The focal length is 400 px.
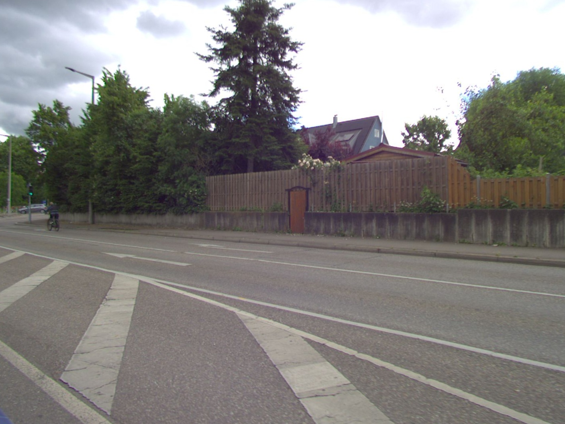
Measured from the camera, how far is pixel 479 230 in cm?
1216

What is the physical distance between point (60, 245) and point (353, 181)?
1219cm

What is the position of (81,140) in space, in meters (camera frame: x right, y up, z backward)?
(-13.92, 4.79, -28.25)

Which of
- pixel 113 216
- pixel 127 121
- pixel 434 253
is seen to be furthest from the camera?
pixel 113 216

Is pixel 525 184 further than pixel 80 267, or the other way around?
pixel 525 184

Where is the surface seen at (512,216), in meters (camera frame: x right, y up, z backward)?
(6.75, -0.12, -11.52)

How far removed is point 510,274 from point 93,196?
28.8 meters

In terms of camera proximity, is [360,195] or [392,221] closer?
[392,221]

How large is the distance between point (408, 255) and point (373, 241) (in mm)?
3133

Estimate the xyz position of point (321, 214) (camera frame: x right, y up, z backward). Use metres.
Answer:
(1.62, -0.10, -16.29)

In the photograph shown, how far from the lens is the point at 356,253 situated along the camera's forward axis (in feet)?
38.2

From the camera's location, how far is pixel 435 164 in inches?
521

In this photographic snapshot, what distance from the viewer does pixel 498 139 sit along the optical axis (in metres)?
17.2

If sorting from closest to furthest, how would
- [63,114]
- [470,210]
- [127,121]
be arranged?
[470,210] → [127,121] → [63,114]

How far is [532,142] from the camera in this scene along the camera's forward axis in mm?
17268

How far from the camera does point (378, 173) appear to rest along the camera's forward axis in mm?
14690

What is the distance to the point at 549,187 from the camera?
1105cm

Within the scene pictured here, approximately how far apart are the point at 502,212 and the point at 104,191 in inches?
980

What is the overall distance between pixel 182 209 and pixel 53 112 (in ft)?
74.0

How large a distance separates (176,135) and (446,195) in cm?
1497

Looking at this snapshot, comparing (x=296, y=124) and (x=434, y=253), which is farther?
(x=296, y=124)

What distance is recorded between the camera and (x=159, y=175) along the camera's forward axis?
23.4m

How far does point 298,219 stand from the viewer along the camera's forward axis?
57.1 feet
